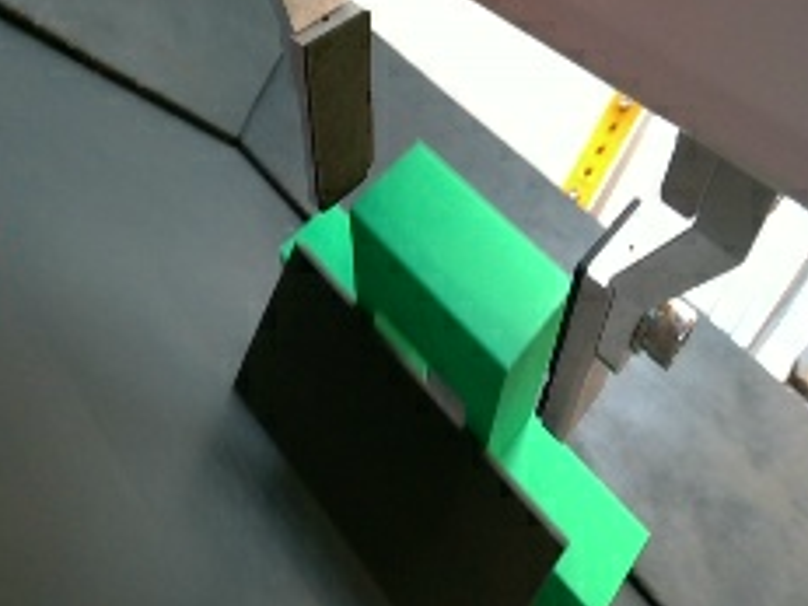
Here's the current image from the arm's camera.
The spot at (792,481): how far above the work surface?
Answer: approx. 10.0 cm
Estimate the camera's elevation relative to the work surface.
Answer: approx. 9.1 cm
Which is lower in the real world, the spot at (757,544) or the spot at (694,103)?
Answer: the spot at (757,544)
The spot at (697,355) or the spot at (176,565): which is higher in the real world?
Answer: the spot at (697,355)
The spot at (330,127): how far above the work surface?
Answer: approx. 8.2 cm
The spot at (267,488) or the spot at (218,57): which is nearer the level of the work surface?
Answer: the spot at (267,488)
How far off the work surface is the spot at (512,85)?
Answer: approx. 19.7 cm
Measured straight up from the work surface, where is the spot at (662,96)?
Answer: approx. 11.1 cm
